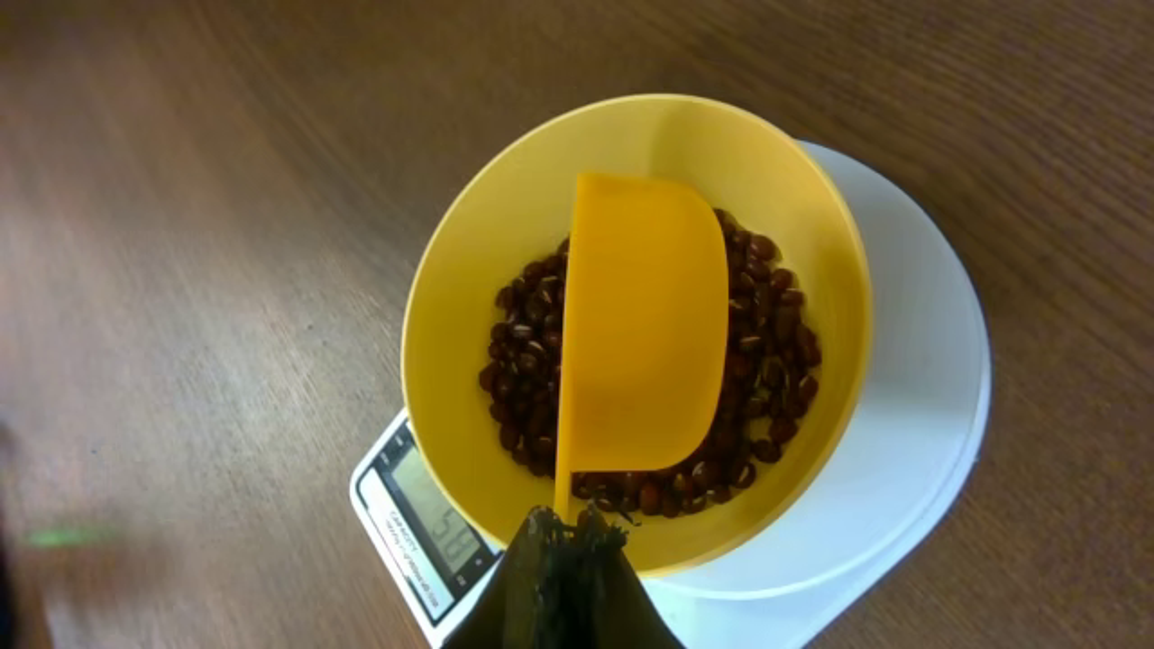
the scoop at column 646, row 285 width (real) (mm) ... 30
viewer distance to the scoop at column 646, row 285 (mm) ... 105
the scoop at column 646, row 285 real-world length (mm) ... 56
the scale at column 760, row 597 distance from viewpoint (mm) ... 158
